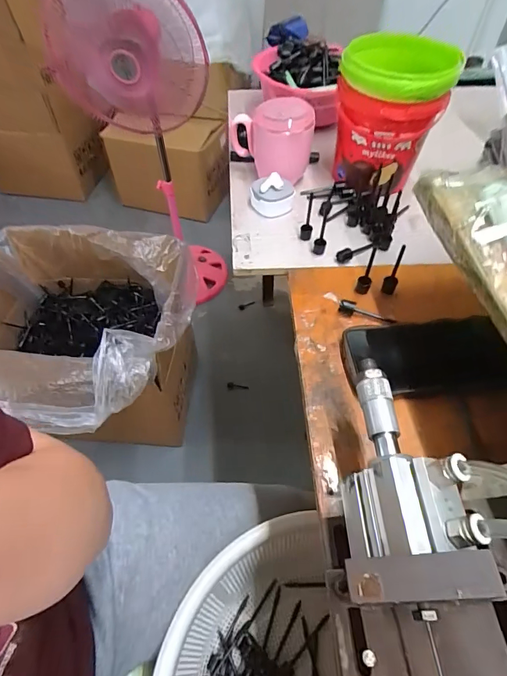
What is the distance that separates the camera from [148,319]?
98.7cm

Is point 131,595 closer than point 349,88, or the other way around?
point 131,595

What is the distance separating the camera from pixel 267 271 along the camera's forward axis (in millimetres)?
467

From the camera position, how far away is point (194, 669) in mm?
452

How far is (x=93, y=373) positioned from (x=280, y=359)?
0.639m

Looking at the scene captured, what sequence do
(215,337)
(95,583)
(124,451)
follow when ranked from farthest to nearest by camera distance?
(215,337), (124,451), (95,583)

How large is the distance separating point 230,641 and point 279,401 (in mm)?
669

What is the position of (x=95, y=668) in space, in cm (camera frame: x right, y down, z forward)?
(-14.1, 29.3, 34.7)

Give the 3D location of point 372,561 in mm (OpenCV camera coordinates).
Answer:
(61, 114, 200)

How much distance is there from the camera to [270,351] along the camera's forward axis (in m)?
1.216

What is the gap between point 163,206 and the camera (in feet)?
5.315

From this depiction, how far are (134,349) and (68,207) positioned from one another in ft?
4.466

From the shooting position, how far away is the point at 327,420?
344 millimetres

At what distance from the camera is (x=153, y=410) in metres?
0.970

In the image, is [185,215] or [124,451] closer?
[124,451]

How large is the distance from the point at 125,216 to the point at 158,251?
3.193 ft

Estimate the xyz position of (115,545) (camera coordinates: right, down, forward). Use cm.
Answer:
(-14.2, 21.5, 40.5)

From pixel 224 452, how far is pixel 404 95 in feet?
2.967

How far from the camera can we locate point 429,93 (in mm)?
432

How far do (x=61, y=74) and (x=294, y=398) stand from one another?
101.4 centimetres

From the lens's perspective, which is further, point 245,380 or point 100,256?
point 245,380

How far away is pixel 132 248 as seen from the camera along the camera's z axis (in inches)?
34.54

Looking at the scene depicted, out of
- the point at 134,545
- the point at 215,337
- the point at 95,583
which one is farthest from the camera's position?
the point at 215,337
